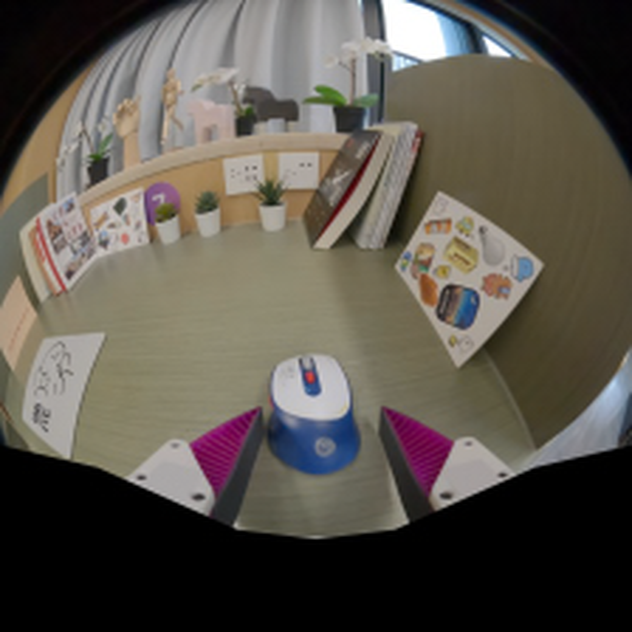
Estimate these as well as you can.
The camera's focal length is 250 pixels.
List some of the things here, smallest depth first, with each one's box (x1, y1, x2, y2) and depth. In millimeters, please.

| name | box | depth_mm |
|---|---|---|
| blue and white mouse | [268, 353, 361, 474] | 157 |
| white paper with drawing | [395, 192, 545, 367] | 248 |
| book | [305, 130, 392, 248] | 358 |
| book | [370, 130, 423, 248] | 414 |
| book | [350, 121, 418, 248] | 420 |
| purple round disc | [144, 183, 181, 226] | 442 |
| small potted succulent | [155, 203, 181, 245] | 449 |
| white power outlet | [223, 155, 265, 195] | 456 |
| small potted succulent | [254, 178, 288, 231] | 458 |
| small potted succulent | [195, 192, 220, 237] | 458 |
| white power outlet | [279, 152, 319, 189] | 473 |

